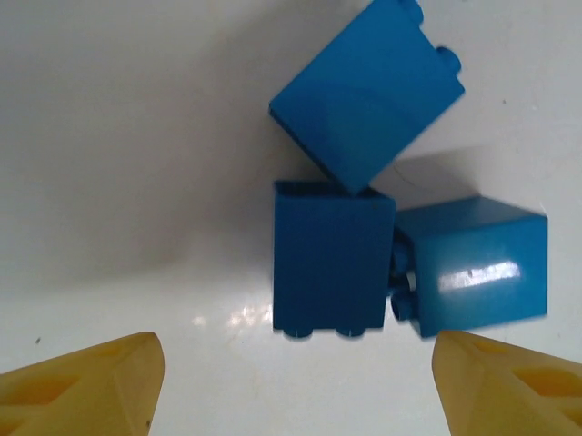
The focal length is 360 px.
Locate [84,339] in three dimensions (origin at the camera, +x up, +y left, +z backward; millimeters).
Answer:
(-45, 76, -130)

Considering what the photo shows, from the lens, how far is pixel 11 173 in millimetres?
114

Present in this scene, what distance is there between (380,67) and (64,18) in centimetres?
9.4

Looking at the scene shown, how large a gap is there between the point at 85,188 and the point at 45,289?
40 millimetres

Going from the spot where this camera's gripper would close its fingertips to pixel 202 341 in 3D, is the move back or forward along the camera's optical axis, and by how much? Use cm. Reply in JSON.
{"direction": "forward", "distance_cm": 3.9}

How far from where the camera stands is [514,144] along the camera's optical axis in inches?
4.89

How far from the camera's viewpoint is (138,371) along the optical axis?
0.081m

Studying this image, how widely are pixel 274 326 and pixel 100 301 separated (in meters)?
0.069

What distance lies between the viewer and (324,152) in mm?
89

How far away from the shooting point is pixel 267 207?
0.123 m

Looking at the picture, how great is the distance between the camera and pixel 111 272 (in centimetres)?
12.4

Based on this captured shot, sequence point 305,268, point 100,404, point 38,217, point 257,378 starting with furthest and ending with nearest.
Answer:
point 257,378 → point 38,217 → point 305,268 → point 100,404

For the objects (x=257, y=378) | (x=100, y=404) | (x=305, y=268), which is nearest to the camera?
(x=100, y=404)

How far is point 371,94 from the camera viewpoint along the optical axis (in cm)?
8.6

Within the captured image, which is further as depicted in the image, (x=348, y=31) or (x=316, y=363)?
(x=316, y=363)

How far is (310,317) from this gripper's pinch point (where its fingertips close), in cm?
1.0

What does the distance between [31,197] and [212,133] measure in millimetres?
63

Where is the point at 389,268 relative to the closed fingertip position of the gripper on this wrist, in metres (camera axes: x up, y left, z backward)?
(0.020, -0.027, -0.010)

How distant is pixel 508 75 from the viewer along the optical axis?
0.118 meters

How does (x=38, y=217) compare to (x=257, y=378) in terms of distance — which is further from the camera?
(x=257, y=378)

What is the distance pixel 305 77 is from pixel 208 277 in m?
0.077

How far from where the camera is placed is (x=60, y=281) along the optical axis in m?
0.124

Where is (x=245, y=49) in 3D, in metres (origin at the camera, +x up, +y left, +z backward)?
(0.052, 0.014, -0.111)

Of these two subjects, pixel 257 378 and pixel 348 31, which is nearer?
pixel 348 31

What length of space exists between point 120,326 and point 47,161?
0.204 ft

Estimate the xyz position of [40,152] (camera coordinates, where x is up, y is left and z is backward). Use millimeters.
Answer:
(21, 80, -113)

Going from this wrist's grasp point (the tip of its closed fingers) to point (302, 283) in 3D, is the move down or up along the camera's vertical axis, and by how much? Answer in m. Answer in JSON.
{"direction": "up", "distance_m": 0.017}
